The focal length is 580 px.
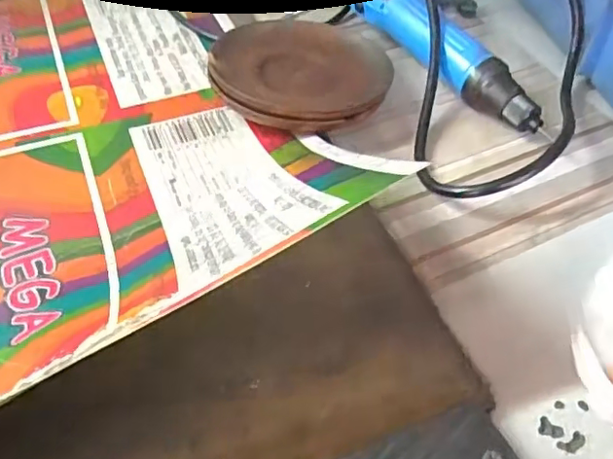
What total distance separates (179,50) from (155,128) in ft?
0.30

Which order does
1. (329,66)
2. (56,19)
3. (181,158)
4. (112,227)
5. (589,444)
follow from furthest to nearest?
(56,19) → (329,66) → (181,158) → (112,227) → (589,444)

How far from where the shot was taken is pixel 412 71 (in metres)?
0.41

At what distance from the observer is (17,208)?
1.052 feet

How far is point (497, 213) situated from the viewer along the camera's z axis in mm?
333

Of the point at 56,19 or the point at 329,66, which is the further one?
the point at 56,19

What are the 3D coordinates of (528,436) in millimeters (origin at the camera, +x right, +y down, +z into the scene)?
(94, 88, 247)

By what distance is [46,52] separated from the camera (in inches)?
16.66

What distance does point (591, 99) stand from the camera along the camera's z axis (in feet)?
1.34

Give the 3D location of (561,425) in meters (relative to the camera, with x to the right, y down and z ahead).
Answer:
(0.110, 0.084, 0.250)

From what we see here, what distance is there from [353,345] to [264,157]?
5.13 inches

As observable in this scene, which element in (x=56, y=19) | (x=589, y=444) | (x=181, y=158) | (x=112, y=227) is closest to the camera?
(x=589, y=444)

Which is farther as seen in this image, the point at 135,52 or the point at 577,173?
the point at 135,52

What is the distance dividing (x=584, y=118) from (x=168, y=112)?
0.926 feet

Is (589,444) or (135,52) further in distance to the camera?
(135,52)

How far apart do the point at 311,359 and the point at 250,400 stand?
0.03 m

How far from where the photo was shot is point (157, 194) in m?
0.33

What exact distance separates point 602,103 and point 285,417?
0.31 meters

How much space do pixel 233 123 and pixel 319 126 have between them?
5.9 centimetres

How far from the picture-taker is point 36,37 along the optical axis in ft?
1.42

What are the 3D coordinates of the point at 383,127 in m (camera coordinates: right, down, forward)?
(0.050, -0.066, 0.378)

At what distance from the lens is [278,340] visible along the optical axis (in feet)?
0.88

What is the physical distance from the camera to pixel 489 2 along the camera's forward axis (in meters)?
0.47
